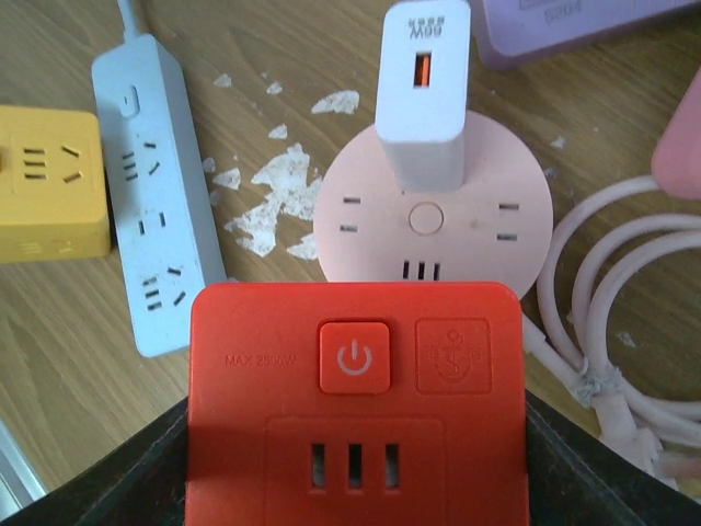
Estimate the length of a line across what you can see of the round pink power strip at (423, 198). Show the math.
True span ≈ 9.7 cm
Edge pixels: (320, 190), (551, 208)
Apparent span = √((551 − 320)² + (208 − 190)²) = 232 px
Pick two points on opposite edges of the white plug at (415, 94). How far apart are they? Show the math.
True span ≈ 2.9 cm
Edge pixels: (377, 93), (467, 97)
Apparent span = √((467 − 377)² + (97 − 93)²) = 90 px
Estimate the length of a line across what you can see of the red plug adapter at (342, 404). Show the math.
True span ≈ 5.8 cm
Edge pixels: (190, 404), (524, 404)
Apparent span = 524 − 190 = 334 px
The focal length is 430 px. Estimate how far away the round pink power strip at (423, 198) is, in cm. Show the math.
Distance from the camera = focal length × true span ÷ apparent span = 430 × 9.7 ÷ 232 = 18.0 cm
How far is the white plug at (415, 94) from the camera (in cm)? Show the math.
Distance from the camera = focal length × true span ÷ apparent span = 430 × 2.9 ÷ 90 = 13.9 cm
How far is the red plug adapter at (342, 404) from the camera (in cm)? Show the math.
Distance from the camera = focal length × true span ÷ apparent span = 430 × 5.8 ÷ 334 = 7.5 cm
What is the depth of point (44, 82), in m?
0.285
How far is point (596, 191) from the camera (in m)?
0.193
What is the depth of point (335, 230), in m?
0.190
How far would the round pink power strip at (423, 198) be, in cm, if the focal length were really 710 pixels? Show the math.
Distance from the camera = focal length × true span ÷ apparent span = 710 × 9.7 ÷ 232 = 29.7 cm
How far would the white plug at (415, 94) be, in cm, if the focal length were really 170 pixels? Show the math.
Distance from the camera = focal length × true span ÷ apparent span = 170 × 2.9 ÷ 90 = 5.5 cm
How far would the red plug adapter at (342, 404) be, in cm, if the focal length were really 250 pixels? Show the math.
Distance from the camera = focal length × true span ÷ apparent span = 250 × 5.8 ÷ 334 = 4.3 cm
